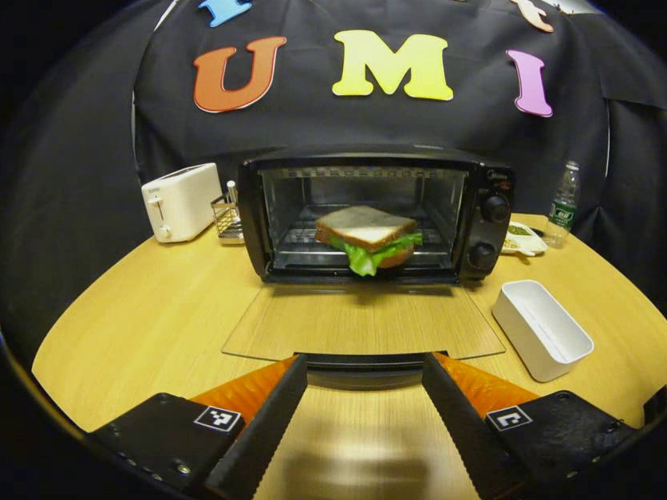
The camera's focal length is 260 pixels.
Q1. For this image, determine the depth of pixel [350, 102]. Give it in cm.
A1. I'd say 55.2 centimeters.

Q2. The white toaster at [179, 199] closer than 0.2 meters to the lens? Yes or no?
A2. No.

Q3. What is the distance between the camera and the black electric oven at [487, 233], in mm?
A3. 265 millimeters from the camera.

